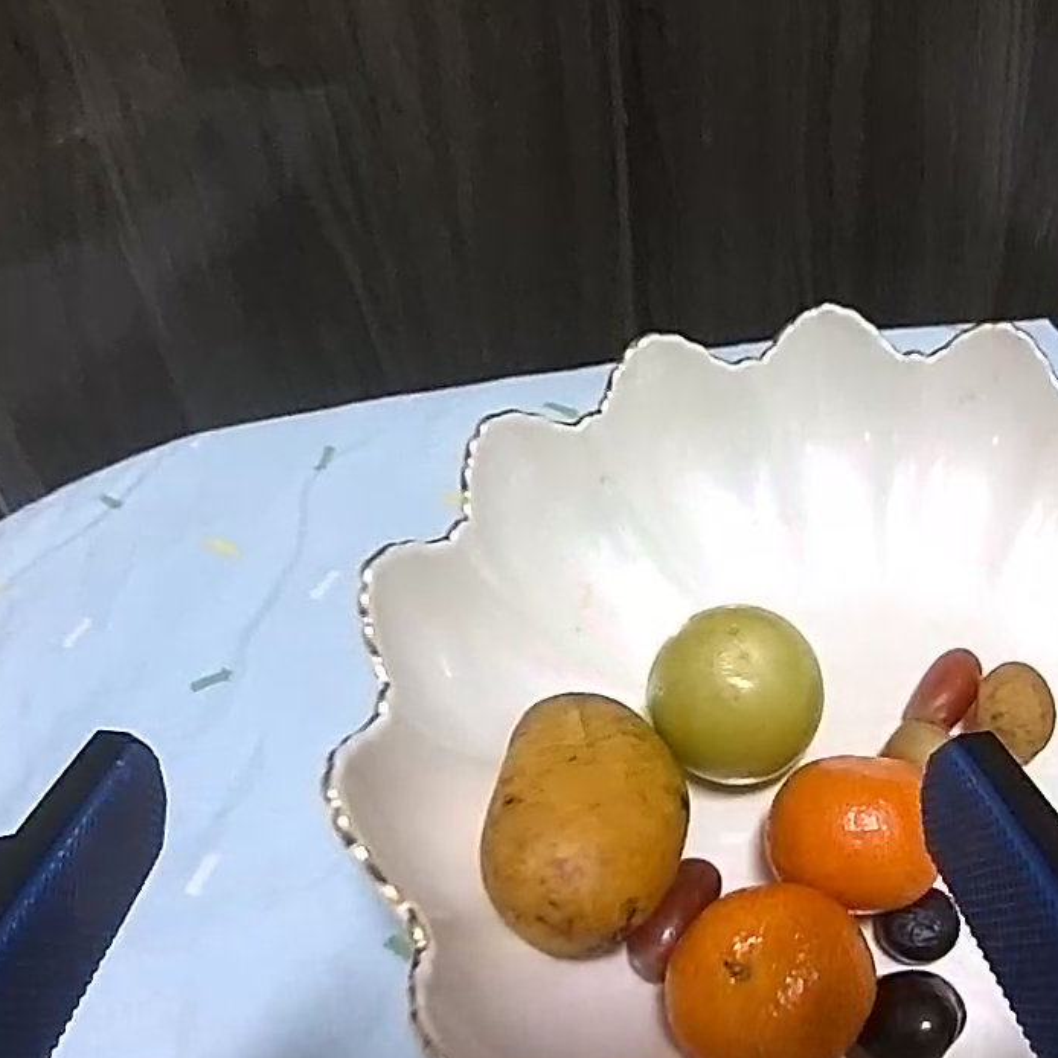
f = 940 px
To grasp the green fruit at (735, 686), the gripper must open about five centimetres.
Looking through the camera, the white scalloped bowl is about thirty centimetres away.
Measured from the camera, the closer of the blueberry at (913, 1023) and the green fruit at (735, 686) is the blueberry.
